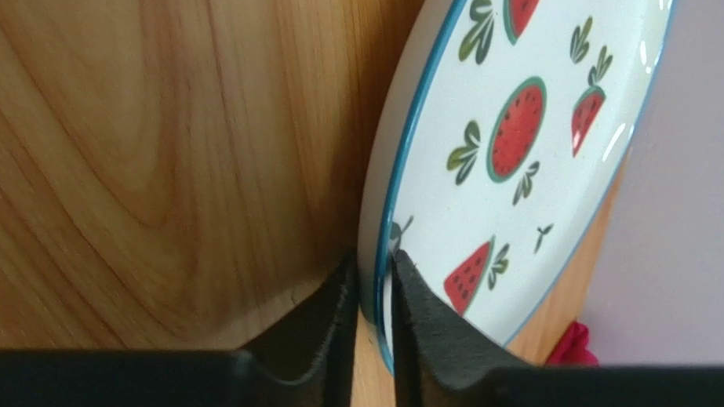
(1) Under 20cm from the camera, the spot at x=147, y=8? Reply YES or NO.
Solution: YES
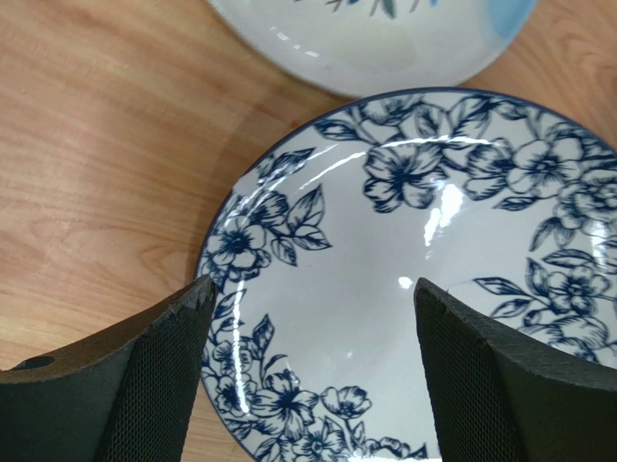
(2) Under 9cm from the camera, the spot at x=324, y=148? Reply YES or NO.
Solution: NO
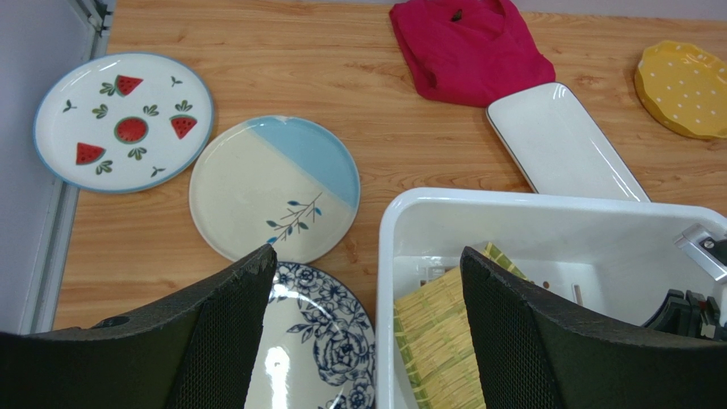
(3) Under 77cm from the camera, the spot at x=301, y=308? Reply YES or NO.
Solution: YES
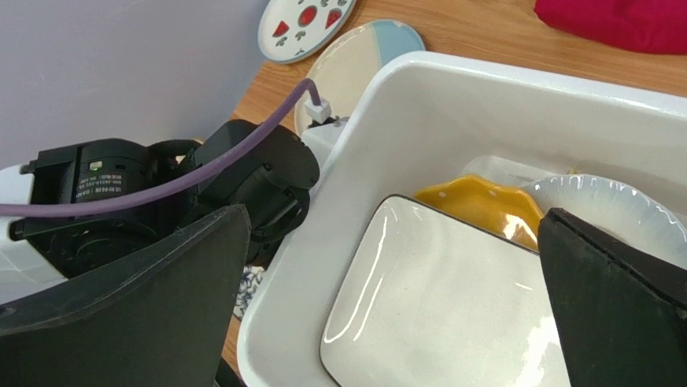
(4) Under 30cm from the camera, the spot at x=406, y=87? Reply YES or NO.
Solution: NO
